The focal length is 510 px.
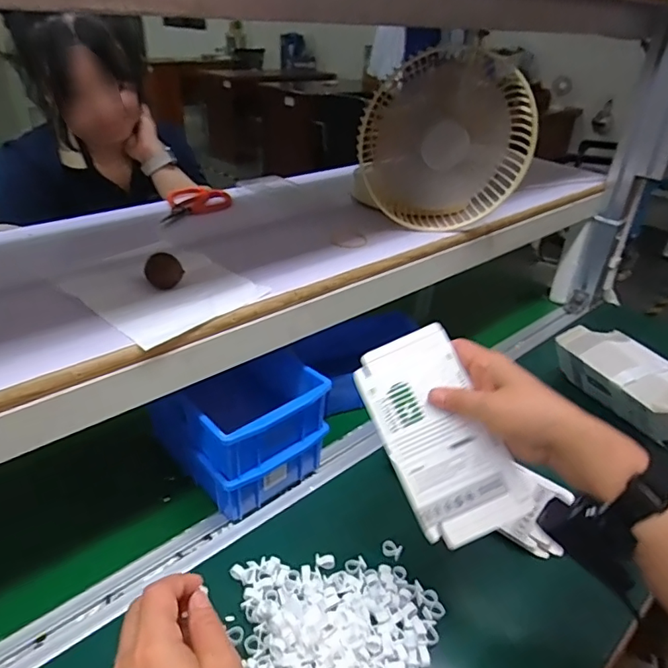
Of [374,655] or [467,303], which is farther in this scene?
[467,303]

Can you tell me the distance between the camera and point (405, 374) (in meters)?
0.451

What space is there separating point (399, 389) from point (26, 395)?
11.13 inches

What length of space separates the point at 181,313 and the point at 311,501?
0.251 metres

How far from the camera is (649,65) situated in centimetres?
75.4

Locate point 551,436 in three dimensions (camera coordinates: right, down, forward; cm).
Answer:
(16.3, 7.7, 38.5)

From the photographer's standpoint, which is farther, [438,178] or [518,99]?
[438,178]

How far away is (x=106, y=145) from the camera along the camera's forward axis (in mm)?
937

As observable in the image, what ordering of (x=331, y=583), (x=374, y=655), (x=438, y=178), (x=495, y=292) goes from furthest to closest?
(x=495, y=292), (x=438, y=178), (x=331, y=583), (x=374, y=655)

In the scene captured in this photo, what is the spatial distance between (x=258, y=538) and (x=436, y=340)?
25.9 centimetres

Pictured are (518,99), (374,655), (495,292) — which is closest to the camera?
(374,655)

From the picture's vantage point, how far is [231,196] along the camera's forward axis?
68.2cm

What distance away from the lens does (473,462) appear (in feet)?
1.383

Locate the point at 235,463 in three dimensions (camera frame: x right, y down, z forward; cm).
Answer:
(-9.1, 12.1, 47.7)

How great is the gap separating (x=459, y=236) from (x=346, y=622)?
1.431 feet

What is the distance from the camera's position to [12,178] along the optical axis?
900mm

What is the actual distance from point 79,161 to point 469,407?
845 mm

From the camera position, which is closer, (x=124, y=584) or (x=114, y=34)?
(x=124, y=584)

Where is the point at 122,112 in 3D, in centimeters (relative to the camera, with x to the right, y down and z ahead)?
(-37.0, -38.9, 89.7)

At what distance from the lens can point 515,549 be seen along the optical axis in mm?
514

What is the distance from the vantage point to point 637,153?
806 mm

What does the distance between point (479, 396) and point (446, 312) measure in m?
0.783

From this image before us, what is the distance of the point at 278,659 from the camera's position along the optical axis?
15.75 inches
